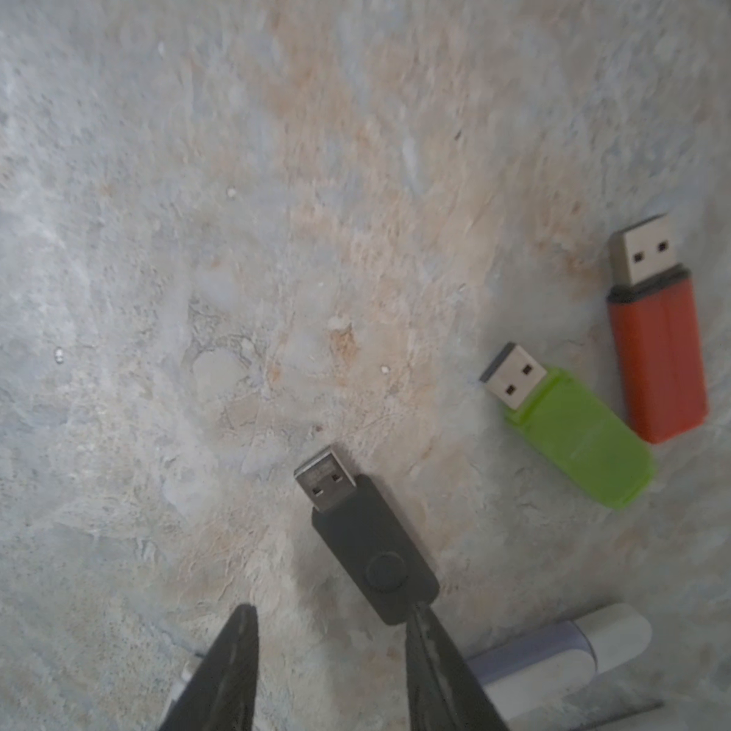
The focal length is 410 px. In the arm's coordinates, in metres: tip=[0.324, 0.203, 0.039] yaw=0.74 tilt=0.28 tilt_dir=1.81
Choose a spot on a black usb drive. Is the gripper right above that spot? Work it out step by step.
Black usb drive: pixel (353, 519)
Going straight down, the gripper lands at: (321, 552)
Error right in the picture ≈ 0.008 m
Error up in the picture ≈ 0.015 m
Picture right, in the arm's axes = (cos(yaw), sin(yaw)) = (cos(0.74), sin(0.74)) = (0.738, 0.674)
Picture up, in the arm's axes = (-sin(yaw), cos(yaw)) = (-0.674, 0.738)
Move = error right * picture right + error up * picture up = 0.008 * (0.738, 0.674) + 0.015 * (-0.674, 0.738) = (-0.004, 0.016) m
New position = tip + move = (0.324, 0.203) + (-0.004, 0.016) = (0.320, 0.219) m
Length of the move = sqrt((-0.004)^2 + 0.016^2) = 0.016 m
Lined up (within 0.02 m)? 0.016 < 0.02, so yes
